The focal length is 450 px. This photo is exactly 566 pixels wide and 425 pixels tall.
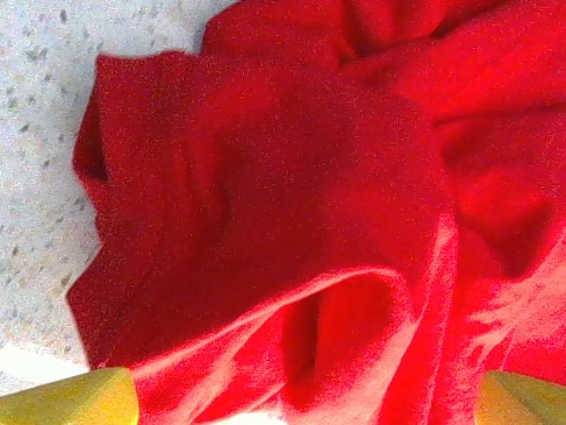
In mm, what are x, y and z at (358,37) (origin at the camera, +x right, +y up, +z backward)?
(27, 63, -165)

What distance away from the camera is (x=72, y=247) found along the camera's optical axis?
0.510 feet

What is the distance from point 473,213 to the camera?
0.166 meters

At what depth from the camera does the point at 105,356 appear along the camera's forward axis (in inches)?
4.84

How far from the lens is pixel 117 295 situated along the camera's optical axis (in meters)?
0.132

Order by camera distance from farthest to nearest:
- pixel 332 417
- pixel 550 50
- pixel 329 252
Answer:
pixel 550 50 → pixel 332 417 → pixel 329 252

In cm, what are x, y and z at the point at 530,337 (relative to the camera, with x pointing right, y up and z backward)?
(13.1, -6.6, -23.2)

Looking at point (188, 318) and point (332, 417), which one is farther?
point (332, 417)

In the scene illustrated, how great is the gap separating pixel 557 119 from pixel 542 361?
14.1 cm

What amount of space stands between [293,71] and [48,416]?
4.28 inches

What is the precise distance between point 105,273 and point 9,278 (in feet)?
0.131

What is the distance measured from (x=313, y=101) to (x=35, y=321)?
4.65 inches

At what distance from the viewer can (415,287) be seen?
116 millimetres

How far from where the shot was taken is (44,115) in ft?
0.480

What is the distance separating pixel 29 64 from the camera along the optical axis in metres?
0.142

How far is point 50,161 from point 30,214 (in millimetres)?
19

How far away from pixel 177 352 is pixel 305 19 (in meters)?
0.116

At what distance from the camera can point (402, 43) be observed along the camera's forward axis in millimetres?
164

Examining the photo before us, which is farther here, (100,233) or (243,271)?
(100,233)

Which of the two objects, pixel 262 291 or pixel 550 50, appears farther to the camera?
pixel 550 50

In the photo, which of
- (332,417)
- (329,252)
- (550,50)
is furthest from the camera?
(550,50)

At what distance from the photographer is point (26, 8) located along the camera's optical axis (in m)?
0.140

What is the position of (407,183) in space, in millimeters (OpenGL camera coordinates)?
(34, 8, -123)
